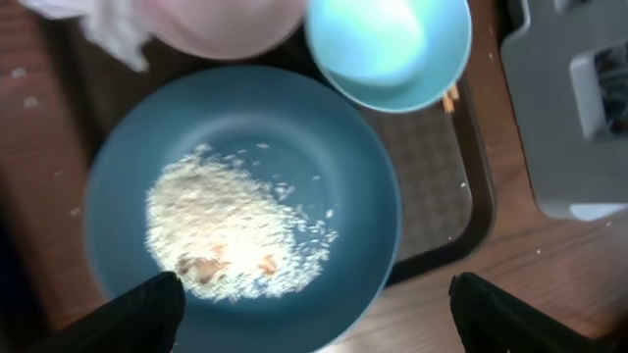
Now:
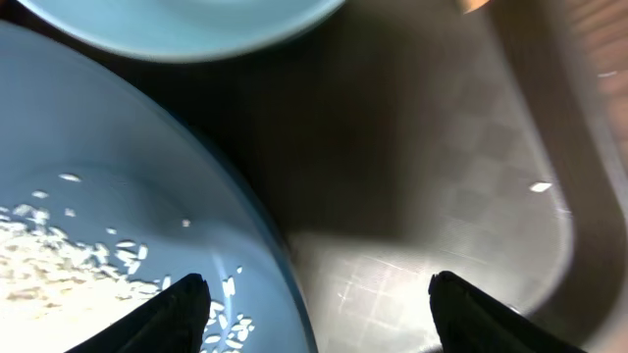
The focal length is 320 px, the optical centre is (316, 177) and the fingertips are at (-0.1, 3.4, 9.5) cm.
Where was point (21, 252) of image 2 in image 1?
[223, 179]
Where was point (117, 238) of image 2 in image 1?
[277, 180]
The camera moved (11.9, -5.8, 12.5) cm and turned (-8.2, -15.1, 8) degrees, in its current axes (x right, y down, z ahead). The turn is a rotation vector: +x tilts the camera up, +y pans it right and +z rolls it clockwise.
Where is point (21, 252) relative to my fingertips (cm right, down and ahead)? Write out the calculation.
In image 1: (223, 179)
Lens distortion: small
Corrected for the turn = (223, 179) rotated by (8.2, 15.1, -8) degrees = (307, 140)
Shift in x = 307 − 21 = 286 px
Pixels from centre = 307 − 316 = -9 px
Depth = (focal length × move right − pixels from centre × move ahead) ÷ shift = (320 × 11.9 − (-9) × 12.5) ÷ 286 = (3808 − (-112.5)) ÷ 286 = 3920.5 ÷ 286 = 13.7 cm
Right of the camera ≈ -12.8 cm
Down from the camera ≈ 3.3 cm
From the fingertips = (right, down, depth) − fingertips = (-12.8, 3.3, 13.7) − (-0.1, 3.4, 9.5) = (-12.7, -0.1, 4.2) cm
Is that point where the fingertips would close? no
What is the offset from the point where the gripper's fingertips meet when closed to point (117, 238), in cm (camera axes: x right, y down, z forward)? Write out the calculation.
In image 1: (277, 180)
Lens distortion: small
Corrected for the turn = (277, 180) rotated by (8.2, 15.1, -8) degrees = (359, 133)
Shift in x = 359 − 117 = 242 px
Pixels from centre = 359 − 316 = 43 px
Depth = (focal length × move right − pixels from centre × move ahead) ÷ shift = (320 × 11.9 − 43 × 12.5) ÷ 242 = (3808 − 537.5) ÷ 242 = 3270.5 ÷ 242 = 13.5 cm
Right of the camera = (x − centre x) × depth ÷ focal length = (117 − 316) × 13.5 ÷ 320 = -8.4 cm
Down from the camera = (y − centre y) × depth ÷ focal length = (238 − 177) × 13.5 ÷ 320 = 2.6 cm
From the fingertips = (right, down, depth) − fingertips = (-8.4, 2.6, 13.5) − (-0.1, 3.4, 9.5) = (-8.3, -0.8, 4.0) cm
Is that point where the fingertips would close? no
